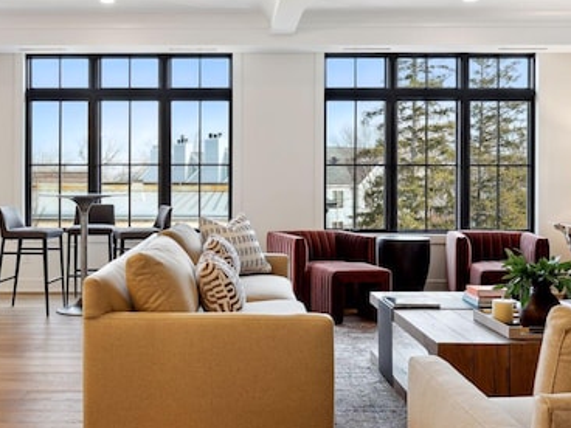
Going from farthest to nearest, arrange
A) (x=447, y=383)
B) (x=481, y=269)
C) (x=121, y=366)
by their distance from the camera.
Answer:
(x=481, y=269), (x=121, y=366), (x=447, y=383)

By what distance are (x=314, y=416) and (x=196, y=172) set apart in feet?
15.7

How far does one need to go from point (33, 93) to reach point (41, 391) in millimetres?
4173

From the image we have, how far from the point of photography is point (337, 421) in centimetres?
341

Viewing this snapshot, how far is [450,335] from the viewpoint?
3486 mm

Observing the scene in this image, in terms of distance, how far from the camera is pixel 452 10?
6.65 m

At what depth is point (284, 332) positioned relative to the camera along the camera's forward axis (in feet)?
8.85

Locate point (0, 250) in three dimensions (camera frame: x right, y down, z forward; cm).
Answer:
(-269, 35, 633)

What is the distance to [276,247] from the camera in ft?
20.9

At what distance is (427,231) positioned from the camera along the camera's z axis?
742cm

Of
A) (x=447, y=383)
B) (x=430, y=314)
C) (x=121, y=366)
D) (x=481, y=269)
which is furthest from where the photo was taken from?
(x=481, y=269)

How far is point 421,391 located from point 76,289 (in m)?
5.19

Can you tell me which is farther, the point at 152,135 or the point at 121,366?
the point at 152,135

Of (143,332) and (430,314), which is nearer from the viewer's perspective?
(143,332)

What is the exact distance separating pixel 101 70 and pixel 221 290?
462cm

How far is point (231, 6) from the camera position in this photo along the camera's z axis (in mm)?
6275

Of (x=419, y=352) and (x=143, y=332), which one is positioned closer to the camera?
(x=143, y=332)

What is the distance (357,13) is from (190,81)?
1.86 metres

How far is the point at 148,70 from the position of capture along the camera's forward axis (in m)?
7.14

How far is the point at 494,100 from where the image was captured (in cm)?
746

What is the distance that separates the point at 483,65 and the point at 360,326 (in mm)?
3363

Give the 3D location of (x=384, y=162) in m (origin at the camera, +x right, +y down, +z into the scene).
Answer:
(1.02, -0.55, 7.38)

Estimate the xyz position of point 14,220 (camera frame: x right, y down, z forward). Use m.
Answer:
(-2.38, 0.07, 5.89)
